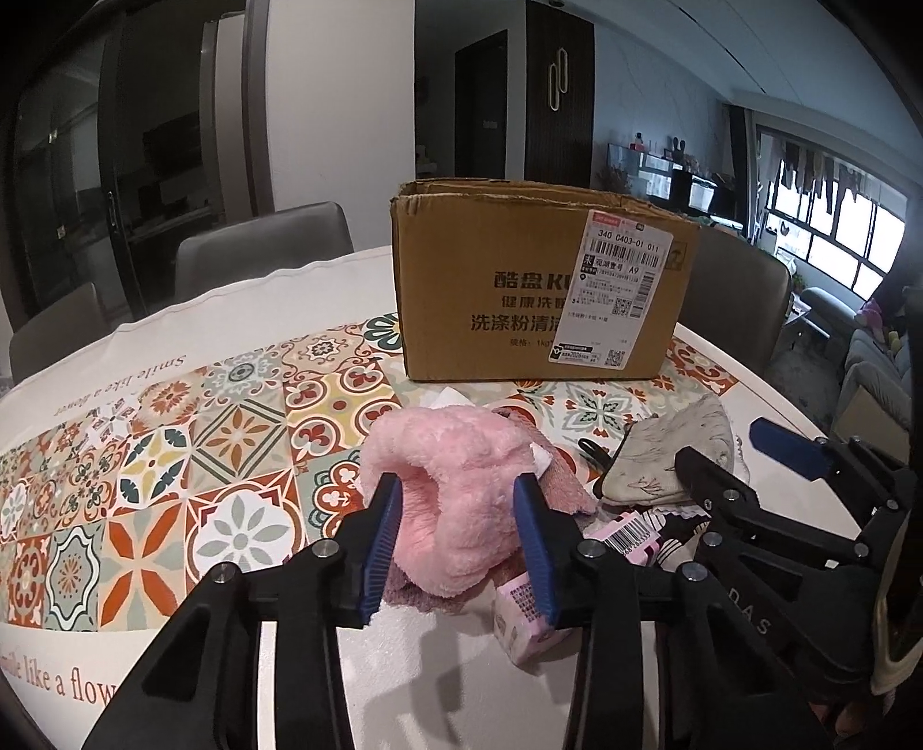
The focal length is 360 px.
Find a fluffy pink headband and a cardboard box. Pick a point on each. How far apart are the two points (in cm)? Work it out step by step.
Fluffy pink headband: pixel (456, 491), depth ≈ 11.4 cm
Cardboard box: pixel (537, 289), depth ≈ 23.9 cm
Difference across the image ≈ 12.0 cm
Depth difference = 23.9 - 11.4 = 12.5 cm
Straight-line distance = √(difference across the image² + depth difference²) = √(12.0² + 12.5²) = 17.3 cm
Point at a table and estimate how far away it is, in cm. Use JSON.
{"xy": [173, 323], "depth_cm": 42.3}
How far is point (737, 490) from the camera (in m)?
0.10
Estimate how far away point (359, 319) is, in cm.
39.2
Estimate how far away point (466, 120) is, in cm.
262.3
